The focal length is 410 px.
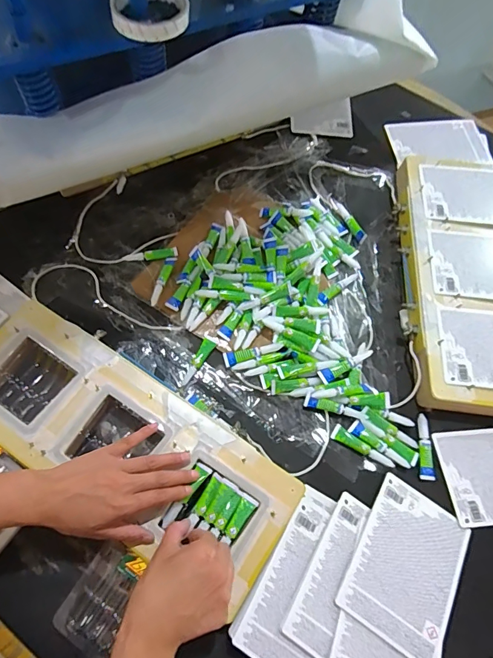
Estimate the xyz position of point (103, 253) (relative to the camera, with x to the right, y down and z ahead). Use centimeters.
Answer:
(-22.0, -11.3, 61.0)

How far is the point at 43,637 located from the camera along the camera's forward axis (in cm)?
39.0

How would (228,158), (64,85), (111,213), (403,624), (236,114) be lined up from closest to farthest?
(403,624), (64,85), (236,114), (111,213), (228,158)

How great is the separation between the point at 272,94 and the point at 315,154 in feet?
0.691

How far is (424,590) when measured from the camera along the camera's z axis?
452mm

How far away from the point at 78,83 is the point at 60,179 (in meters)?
0.115

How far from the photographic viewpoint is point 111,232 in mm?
627

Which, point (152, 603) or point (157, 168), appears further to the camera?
point (157, 168)

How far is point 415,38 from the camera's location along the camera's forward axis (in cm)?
63.4

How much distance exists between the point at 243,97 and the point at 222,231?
0.569 ft

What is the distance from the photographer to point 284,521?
44.9 centimetres

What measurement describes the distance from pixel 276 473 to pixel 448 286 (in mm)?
367

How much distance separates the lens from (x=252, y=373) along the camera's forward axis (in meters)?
0.550

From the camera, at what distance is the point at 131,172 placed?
2.234 feet

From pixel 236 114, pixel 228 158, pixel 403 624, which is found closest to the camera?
pixel 403 624

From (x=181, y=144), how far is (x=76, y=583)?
0.549m

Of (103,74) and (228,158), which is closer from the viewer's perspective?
(103,74)

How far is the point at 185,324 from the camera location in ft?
1.874

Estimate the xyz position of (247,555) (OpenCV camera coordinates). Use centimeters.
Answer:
(0.0, 24.5, 42.4)

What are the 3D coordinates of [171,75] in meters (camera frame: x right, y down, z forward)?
(-0.098, -0.315, 0.534)

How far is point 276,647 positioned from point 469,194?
69.0 cm

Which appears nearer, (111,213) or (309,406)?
(309,406)

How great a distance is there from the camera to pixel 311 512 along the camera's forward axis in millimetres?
477
